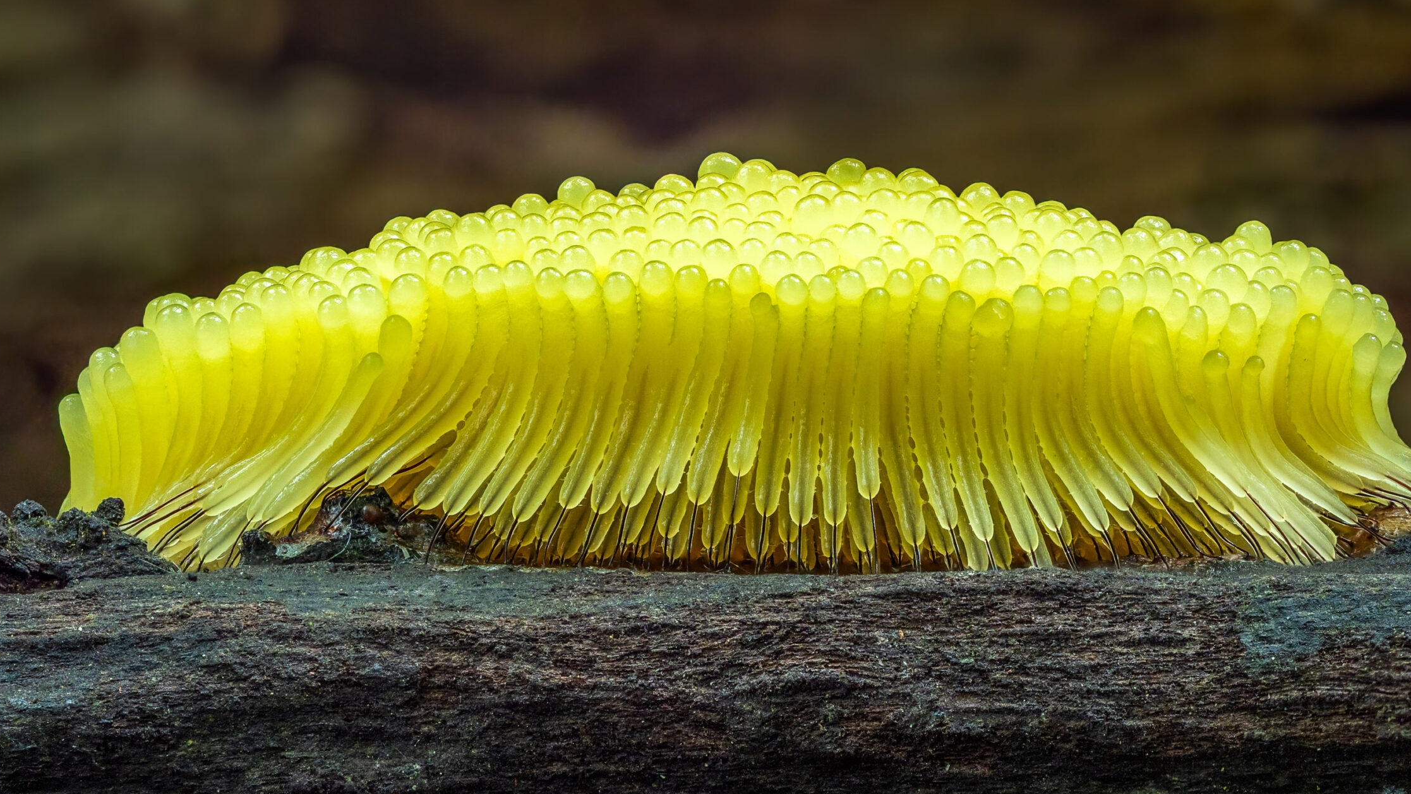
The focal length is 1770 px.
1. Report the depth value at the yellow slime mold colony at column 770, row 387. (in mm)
About 32 millimetres from the camera.
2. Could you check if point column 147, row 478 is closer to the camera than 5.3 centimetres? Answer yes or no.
Yes
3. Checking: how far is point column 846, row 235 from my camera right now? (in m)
Maybe 0.033 metres.
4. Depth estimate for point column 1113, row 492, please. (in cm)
3.1 centimetres.
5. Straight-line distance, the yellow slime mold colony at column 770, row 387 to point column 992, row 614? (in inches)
Best guess: 0.3 inches.
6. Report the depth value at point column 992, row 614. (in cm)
2.7 centimetres, roughly.
